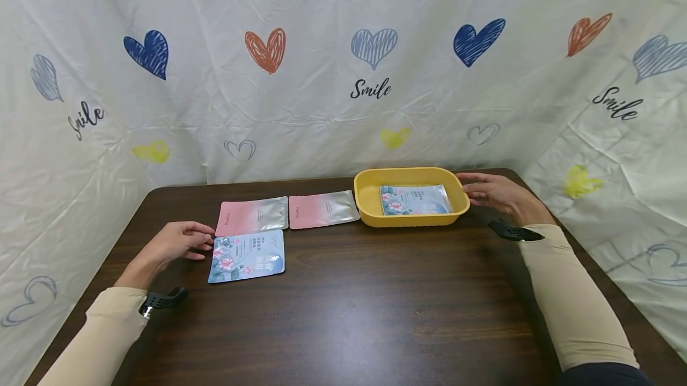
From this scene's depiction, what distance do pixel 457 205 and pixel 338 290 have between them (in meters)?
0.34

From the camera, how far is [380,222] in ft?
1.85

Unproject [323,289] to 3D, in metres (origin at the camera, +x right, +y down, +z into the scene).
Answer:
(-0.023, 0.201, 0.474)

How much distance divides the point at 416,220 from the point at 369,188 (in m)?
0.15

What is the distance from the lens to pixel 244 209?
0.62 metres

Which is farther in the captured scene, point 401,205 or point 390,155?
point 390,155

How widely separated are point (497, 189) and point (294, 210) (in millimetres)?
435

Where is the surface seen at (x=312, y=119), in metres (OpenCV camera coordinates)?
(-0.051, -0.185, 0.568)

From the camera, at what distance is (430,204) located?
0.60 meters

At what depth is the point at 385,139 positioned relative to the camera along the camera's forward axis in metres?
0.64

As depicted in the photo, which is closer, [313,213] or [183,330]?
[183,330]

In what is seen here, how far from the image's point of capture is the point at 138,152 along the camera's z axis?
24.07 inches

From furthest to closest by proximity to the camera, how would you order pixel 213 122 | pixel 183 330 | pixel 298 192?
pixel 298 192 → pixel 213 122 → pixel 183 330

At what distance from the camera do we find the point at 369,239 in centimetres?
56.0

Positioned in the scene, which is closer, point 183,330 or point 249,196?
point 183,330

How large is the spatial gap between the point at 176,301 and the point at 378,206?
1.461 ft

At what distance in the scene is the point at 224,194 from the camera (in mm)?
669

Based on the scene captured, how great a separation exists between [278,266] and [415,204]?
1.144 feet

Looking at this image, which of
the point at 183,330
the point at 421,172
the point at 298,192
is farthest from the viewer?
the point at 298,192

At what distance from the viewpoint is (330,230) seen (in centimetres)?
58.1

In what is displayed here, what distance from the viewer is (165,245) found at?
0.44 metres

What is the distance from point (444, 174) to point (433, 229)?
159 millimetres

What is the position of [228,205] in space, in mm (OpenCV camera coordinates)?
(-268, 36, 631)
